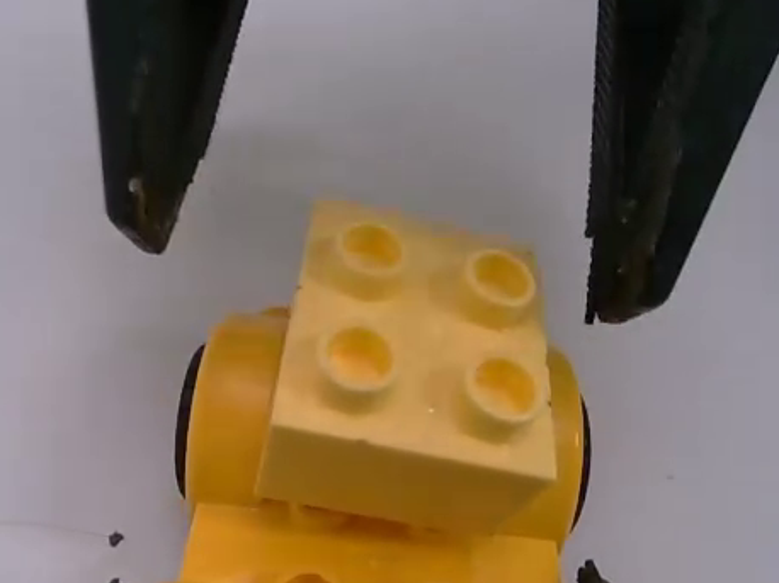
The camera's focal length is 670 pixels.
Operator: Tell me if the pale yellow block is wider than 7.7 cm. Write 1 for yes and 0 for no.
Robot: 0
Operator: Tell me how far into the scene the pale yellow block sits, measured from the camera. [cm] Tell me briefly.
Robot: The distance between the lens and the pale yellow block is 7.8 cm.
